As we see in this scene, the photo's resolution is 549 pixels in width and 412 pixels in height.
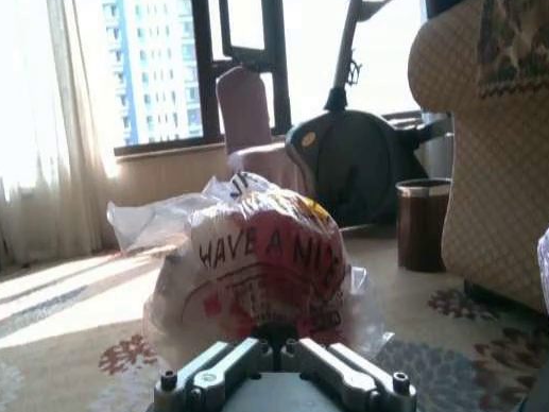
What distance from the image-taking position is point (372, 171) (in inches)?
82.08

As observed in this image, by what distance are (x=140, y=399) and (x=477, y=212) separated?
1.01m

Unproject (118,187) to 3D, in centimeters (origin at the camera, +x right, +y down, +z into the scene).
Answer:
(-114.1, -10.2, 246.0)

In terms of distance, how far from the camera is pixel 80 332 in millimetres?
1162

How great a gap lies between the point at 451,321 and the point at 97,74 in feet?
7.89

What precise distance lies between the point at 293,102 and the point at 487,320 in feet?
7.33

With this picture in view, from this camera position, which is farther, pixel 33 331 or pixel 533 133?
pixel 33 331

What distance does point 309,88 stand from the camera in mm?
3014

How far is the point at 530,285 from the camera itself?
0.89 meters

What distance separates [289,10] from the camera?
115.36 inches

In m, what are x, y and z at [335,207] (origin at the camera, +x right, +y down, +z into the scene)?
(0.339, 0.008, 1.985)

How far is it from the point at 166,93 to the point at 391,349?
2.33m

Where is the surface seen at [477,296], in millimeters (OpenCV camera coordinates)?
(636, 215, 1114)

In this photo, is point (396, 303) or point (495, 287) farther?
point (396, 303)

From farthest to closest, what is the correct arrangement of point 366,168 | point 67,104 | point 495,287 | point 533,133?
point 67,104 → point 366,168 → point 495,287 → point 533,133

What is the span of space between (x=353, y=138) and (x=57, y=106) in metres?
1.94

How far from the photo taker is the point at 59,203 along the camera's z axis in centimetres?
227.2

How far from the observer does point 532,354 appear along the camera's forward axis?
0.83 m

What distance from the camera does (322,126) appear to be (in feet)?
6.54

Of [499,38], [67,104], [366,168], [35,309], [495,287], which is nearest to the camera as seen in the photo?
[499,38]

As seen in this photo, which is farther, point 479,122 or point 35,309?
point 35,309

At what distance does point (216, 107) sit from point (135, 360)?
6.694ft

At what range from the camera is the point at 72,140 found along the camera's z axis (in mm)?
2287
